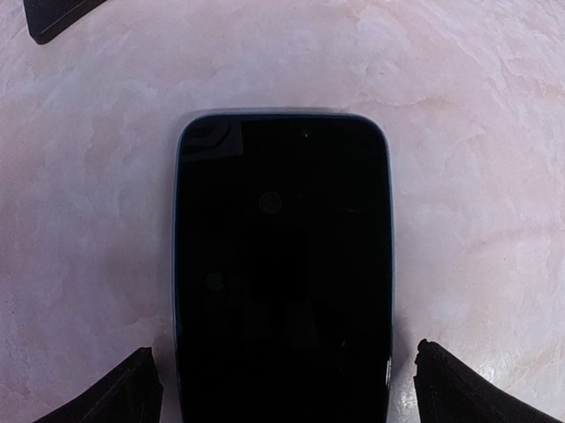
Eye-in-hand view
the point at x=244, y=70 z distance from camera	11.4 cm
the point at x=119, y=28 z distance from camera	11.6 cm
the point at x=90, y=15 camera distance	11.8 cm
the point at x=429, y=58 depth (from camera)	12.0 cm
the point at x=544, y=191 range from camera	11.3 cm
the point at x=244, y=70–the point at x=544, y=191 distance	14.8 cm
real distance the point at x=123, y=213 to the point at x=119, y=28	9.1 cm
